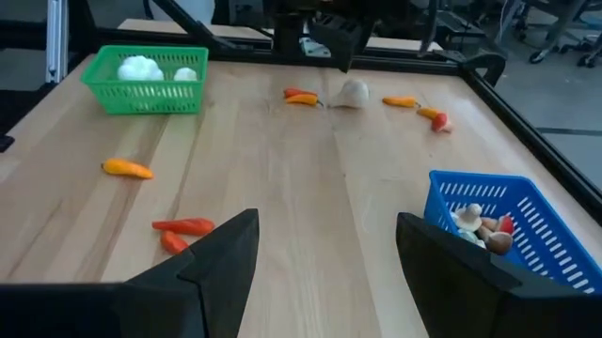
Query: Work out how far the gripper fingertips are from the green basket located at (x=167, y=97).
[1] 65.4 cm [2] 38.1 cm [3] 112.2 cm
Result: 2
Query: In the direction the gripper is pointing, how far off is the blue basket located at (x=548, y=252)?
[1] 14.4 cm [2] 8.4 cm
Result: 1
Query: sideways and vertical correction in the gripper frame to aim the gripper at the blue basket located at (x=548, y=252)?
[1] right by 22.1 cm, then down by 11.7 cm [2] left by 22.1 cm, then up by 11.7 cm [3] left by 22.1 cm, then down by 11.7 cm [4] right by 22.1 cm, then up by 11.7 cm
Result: 1
